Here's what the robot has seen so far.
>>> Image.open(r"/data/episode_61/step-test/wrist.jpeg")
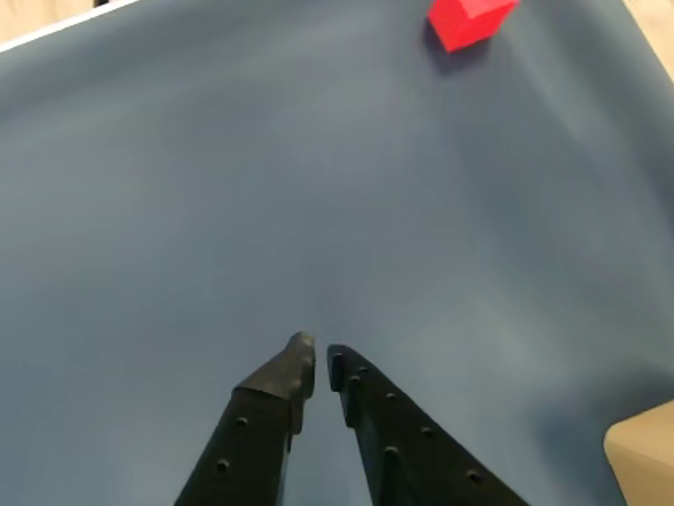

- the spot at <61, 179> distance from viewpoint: 7.9in.
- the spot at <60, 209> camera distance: 7.8in.
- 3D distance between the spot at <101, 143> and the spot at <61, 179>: 1.2in.
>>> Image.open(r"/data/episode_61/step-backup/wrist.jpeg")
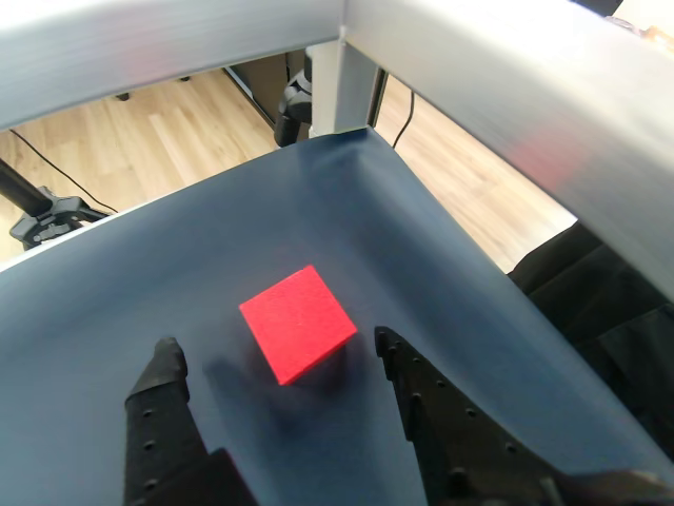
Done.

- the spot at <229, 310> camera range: 6.0in.
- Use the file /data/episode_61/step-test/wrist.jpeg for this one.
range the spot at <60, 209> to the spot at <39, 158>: 1.4in.
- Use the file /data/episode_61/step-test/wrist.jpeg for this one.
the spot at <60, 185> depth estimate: 7.9in.
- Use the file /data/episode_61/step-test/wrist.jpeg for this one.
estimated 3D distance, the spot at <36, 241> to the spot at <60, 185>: 1.4in.
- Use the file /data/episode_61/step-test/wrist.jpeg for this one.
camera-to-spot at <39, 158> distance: 7.9in.
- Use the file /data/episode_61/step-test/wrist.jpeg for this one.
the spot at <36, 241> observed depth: 7.7in.
